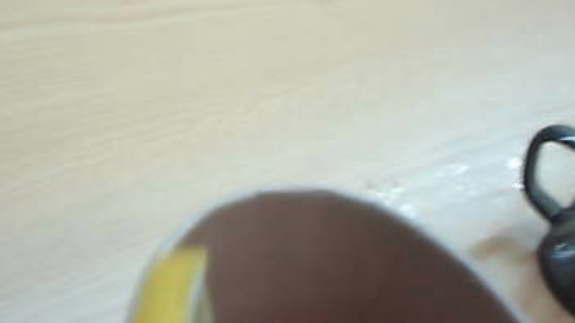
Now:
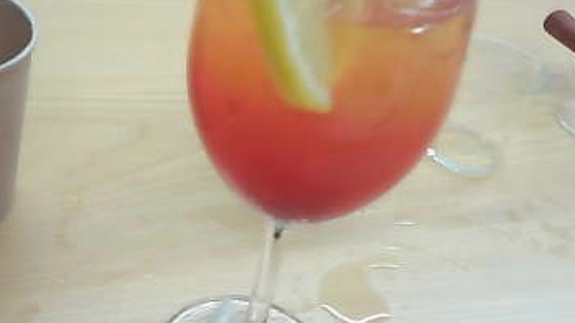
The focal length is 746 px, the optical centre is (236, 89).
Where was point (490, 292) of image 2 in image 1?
out of view
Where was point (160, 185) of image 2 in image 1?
out of view
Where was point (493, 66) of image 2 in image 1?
out of view
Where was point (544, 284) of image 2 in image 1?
out of view
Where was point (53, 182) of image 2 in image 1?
out of view
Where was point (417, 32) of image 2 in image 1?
out of view
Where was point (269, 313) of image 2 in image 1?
out of view
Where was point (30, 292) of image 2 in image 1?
out of view
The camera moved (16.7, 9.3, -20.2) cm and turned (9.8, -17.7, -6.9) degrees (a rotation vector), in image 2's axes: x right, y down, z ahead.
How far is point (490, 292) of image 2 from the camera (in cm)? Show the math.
In image 1: out of view, so can't triangulate
Depth by eye: about 35.4 cm
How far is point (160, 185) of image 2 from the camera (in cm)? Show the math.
In image 1: out of view, so can't triangulate
Depth by eye: about 38.2 cm
